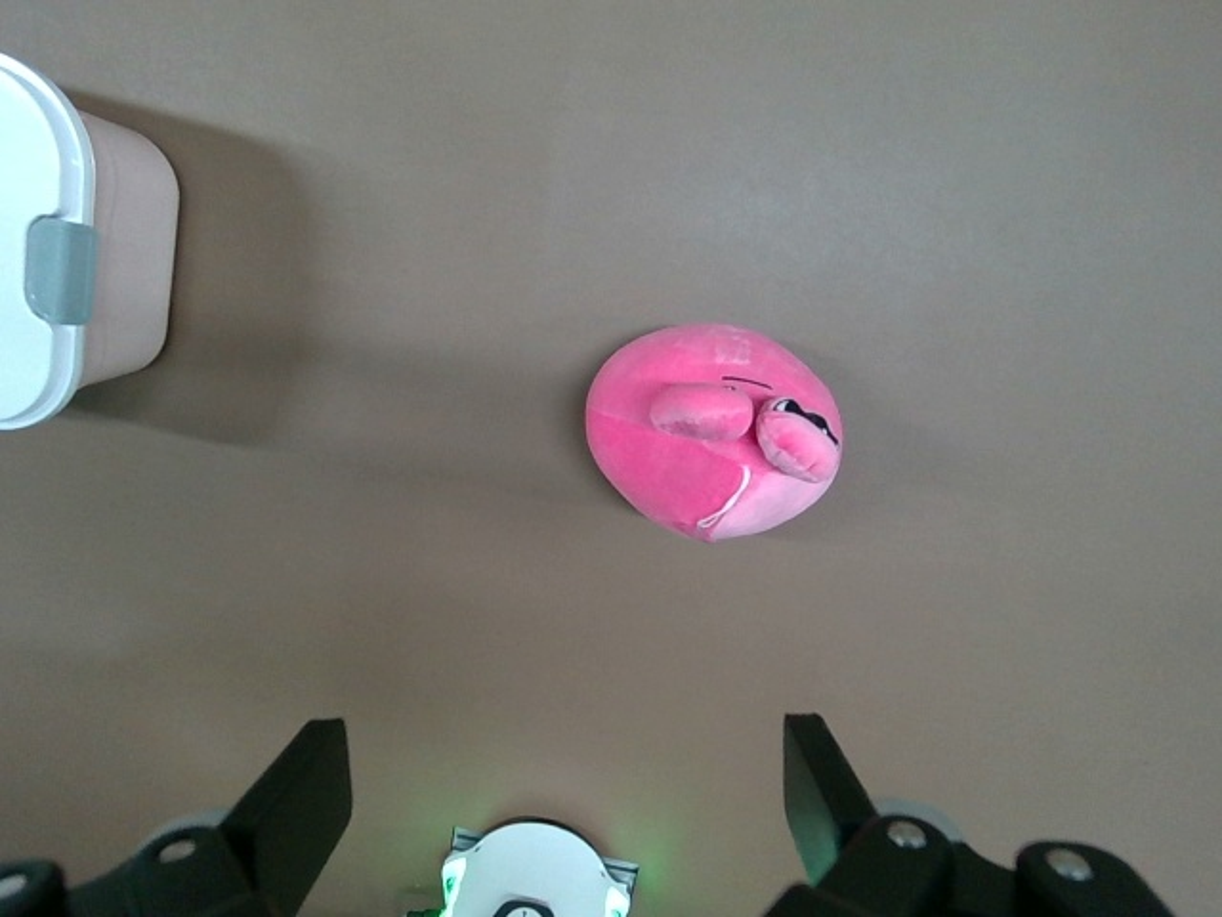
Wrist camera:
I'm wondering whether the round magenta plush toy is less wide than 11 inches. Answer yes or no.
yes
What's the range from the camera to the round magenta plush toy? Answer in inches.
16.8 inches, roughly.
